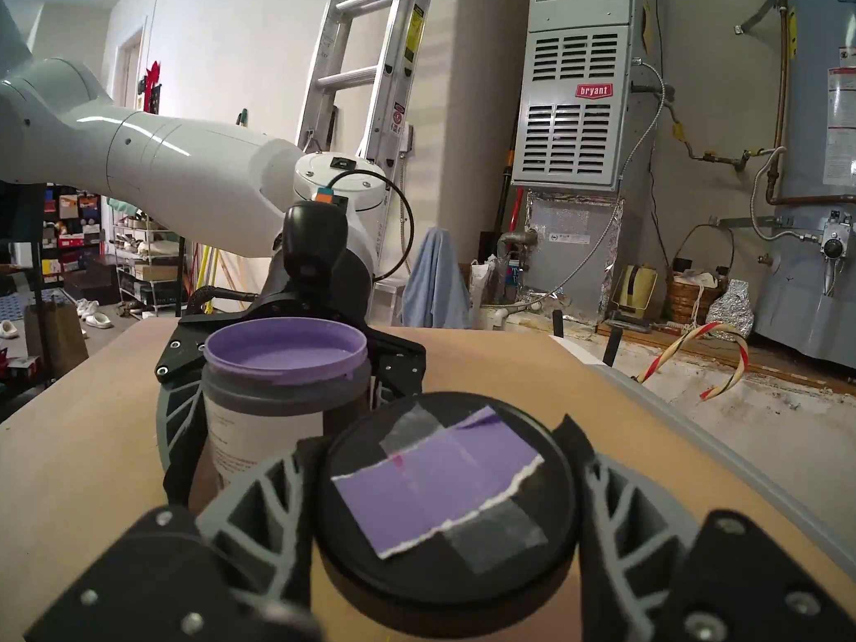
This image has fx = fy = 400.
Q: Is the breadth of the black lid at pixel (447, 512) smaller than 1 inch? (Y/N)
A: N
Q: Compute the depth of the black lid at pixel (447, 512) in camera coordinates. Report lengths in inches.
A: Around 3.5 inches.
